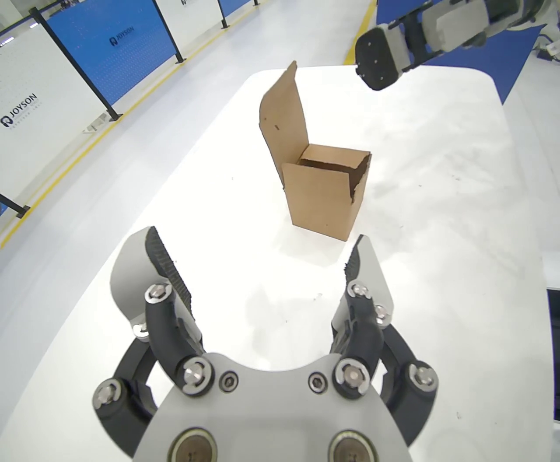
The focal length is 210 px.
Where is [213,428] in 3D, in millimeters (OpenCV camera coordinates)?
(-15, 48, 49)

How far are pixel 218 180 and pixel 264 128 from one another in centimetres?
23.0

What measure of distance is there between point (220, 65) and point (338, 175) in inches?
126.58

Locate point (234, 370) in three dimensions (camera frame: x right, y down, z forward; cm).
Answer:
(-1.1, 3.9, 6.0)

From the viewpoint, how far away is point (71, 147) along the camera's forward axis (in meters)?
2.100

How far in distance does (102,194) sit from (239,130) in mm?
1763

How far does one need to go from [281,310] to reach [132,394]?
19.5 cm

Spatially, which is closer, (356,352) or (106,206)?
(356,352)

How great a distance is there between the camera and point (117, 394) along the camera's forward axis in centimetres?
6.2

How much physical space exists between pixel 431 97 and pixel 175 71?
3549 millimetres

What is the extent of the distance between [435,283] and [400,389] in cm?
21.5

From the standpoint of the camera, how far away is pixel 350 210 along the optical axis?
23.1 centimetres

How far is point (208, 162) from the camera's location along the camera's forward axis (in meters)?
0.429

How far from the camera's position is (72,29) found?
1.677 m

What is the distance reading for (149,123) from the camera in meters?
2.108

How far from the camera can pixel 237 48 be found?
2745 mm

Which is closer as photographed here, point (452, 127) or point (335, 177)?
point (335, 177)

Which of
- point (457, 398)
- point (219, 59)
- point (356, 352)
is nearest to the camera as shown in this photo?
point (356, 352)

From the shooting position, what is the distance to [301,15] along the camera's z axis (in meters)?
3.011

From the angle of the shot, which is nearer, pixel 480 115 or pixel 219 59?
pixel 480 115

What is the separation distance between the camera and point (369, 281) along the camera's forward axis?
0.306 feet

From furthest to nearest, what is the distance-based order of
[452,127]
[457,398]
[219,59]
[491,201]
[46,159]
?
[219,59], [46,159], [452,127], [491,201], [457,398]

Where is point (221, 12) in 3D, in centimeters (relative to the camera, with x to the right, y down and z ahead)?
(-85.2, -369.5, 319.6)
